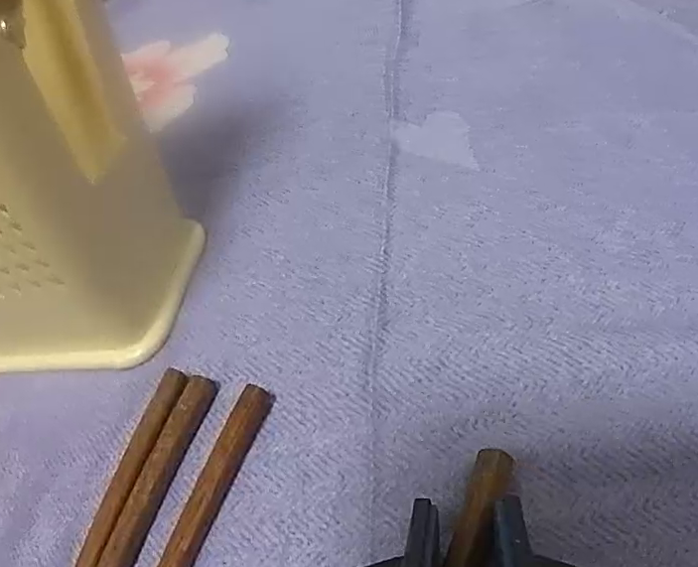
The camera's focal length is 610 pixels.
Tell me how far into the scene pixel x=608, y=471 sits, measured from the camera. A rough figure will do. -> 12 centimeters or so.
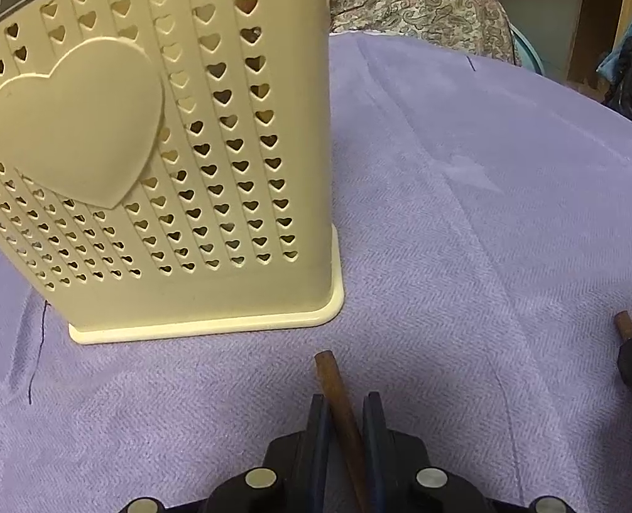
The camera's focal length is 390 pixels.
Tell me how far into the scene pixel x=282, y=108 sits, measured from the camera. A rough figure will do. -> 9 centimeters or so.
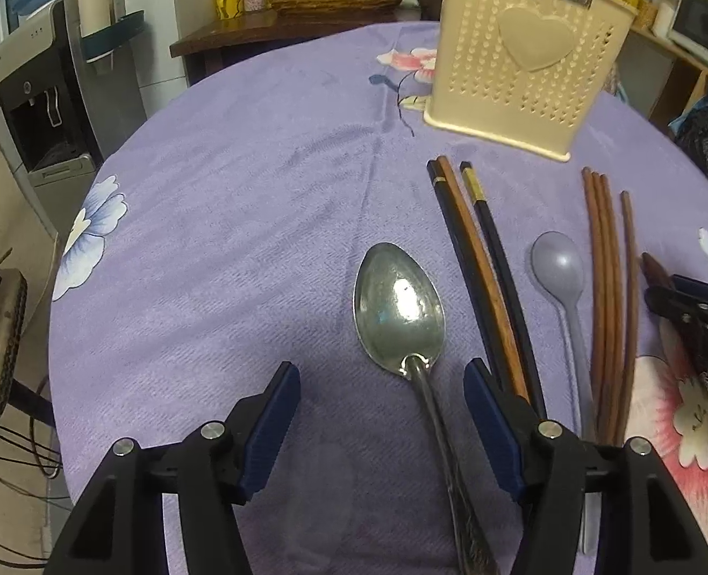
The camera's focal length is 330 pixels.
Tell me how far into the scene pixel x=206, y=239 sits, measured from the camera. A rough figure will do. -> 17 centimeters or so.
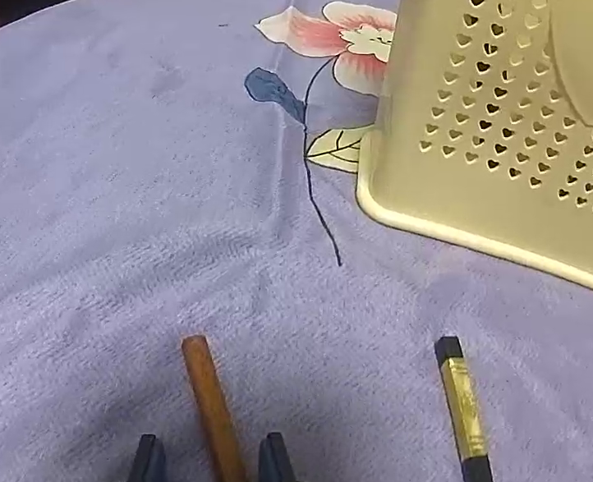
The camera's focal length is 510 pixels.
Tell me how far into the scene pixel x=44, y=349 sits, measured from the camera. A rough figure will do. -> 13 centimeters or so.
